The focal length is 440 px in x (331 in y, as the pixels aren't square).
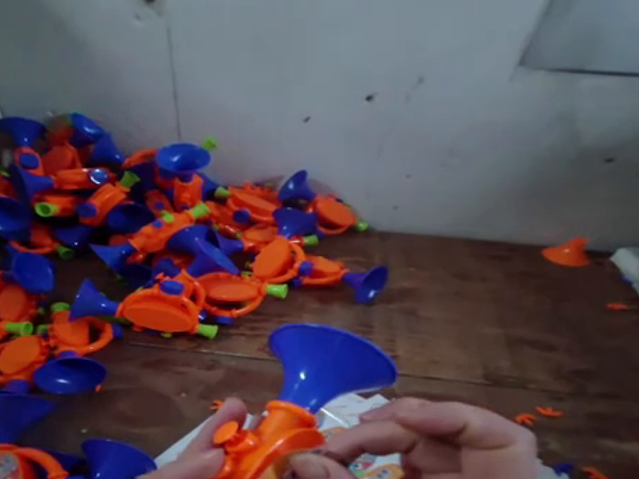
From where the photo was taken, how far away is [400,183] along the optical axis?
2.588ft

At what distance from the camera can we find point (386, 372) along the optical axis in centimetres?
19.8

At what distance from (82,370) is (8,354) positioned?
8.2cm

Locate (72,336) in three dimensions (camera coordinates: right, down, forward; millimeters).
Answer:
(-276, 135, 448)

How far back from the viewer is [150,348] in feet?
1.600

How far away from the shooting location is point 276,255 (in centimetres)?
63.0

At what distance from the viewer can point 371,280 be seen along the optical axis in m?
0.606

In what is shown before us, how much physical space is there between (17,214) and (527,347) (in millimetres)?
713

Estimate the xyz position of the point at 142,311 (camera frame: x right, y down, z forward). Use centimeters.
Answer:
(-19.6, 10.1, 46.6)

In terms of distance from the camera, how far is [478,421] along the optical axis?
0.141 meters

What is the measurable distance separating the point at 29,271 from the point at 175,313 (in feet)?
0.711

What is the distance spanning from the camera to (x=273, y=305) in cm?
59.6

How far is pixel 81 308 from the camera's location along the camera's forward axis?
1.433 ft

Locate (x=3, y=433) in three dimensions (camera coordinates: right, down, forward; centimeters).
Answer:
(-24.6, 19.3, 27.6)

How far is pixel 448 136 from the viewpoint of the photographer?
0.746m
